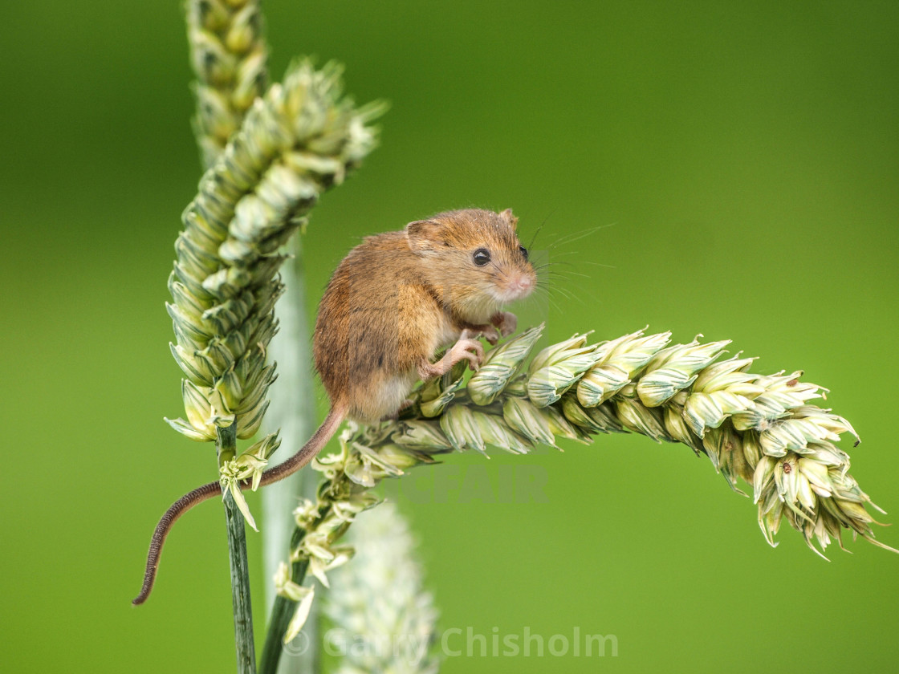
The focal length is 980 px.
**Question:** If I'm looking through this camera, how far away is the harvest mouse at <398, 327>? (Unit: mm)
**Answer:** 129 mm

